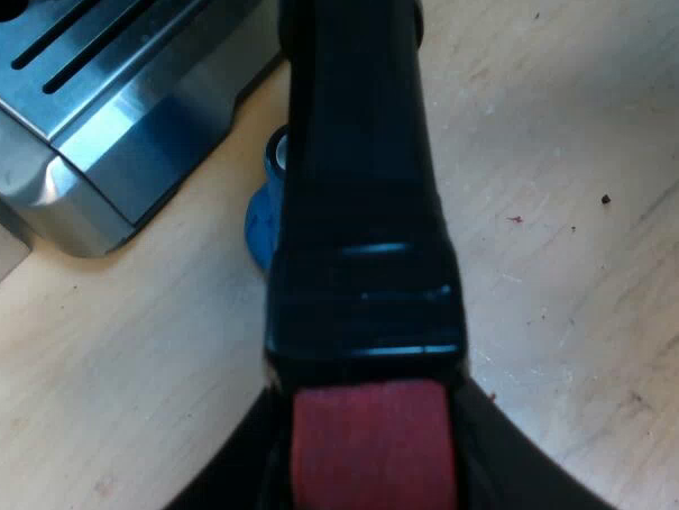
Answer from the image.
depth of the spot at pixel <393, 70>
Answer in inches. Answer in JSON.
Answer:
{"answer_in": 4.2}
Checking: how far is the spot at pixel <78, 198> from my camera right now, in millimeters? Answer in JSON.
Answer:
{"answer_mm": 234}
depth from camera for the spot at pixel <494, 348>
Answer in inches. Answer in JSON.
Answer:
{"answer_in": 10.4}
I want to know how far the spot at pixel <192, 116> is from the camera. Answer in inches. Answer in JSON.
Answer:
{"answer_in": 10.2}
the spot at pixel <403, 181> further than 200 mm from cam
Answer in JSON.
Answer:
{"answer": false}
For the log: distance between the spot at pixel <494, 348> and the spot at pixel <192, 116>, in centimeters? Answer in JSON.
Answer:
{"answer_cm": 14.6}
